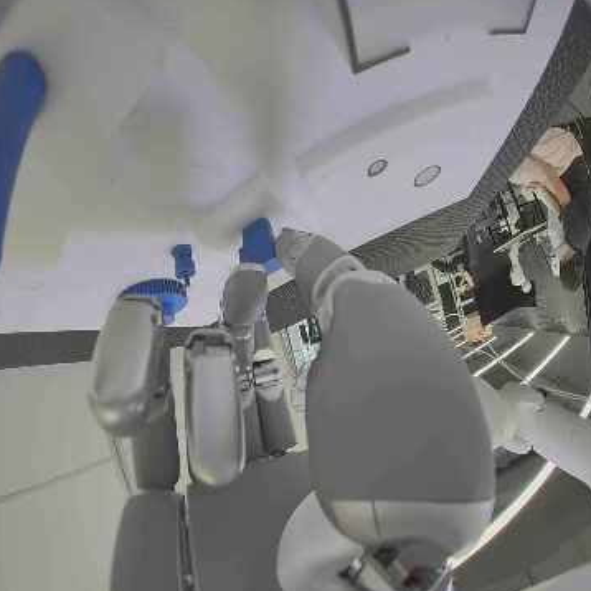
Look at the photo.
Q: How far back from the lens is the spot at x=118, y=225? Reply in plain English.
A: The spot at x=118, y=225 sits about 9.4 centimeters away.
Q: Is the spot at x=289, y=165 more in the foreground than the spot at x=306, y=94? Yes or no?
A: No.
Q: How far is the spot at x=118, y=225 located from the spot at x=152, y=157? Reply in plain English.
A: 4.2 centimeters or so.
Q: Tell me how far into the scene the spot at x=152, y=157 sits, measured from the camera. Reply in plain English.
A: 7.5 centimeters.
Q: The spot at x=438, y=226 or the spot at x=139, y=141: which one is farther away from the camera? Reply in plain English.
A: It would be the spot at x=438, y=226.
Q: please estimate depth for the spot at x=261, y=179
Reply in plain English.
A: That's 11.2 centimeters.
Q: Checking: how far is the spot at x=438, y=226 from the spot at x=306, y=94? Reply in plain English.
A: Roughly 30.7 centimeters.
